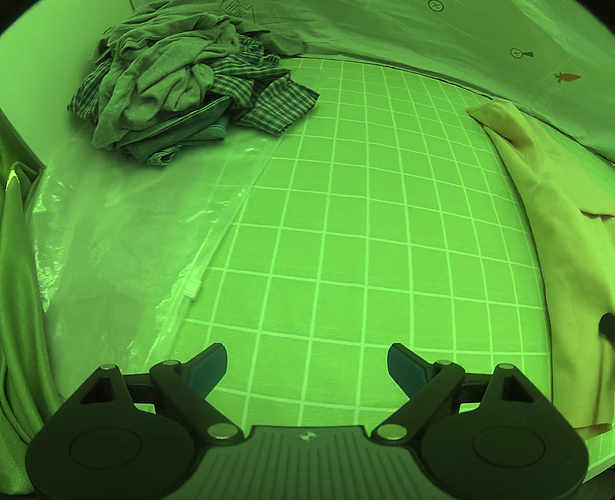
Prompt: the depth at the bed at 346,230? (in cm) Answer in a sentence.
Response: The camera's distance to the bed at 346,230 comes out to 25 cm.

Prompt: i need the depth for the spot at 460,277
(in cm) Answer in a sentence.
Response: Measured from the camera, the spot at 460,277 is 23 cm away.

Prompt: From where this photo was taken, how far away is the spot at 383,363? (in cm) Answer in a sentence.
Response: The camera's distance to the spot at 383,363 comes out to 20 cm.

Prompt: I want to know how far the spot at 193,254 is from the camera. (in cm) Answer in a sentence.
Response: The spot at 193,254 is at a depth of 23 cm.

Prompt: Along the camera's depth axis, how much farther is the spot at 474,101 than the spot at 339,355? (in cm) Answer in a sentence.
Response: The difference in camera distance, the spot at 474,101 minus the spot at 339,355, is 20 cm.

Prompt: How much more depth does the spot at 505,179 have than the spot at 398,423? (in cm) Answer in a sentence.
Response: The camera's distance to the spot at 505,179 is greater than its distance to the spot at 398,423 by 23 cm.

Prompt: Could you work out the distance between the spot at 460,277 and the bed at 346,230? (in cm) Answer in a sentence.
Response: The spot at 460,277 and the bed at 346,230 are 11 cm apart.

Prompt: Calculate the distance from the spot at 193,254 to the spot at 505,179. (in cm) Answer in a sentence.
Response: The Euclidean distance from the spot at 193,254 to the spot at 505,179 measures 38 cm.

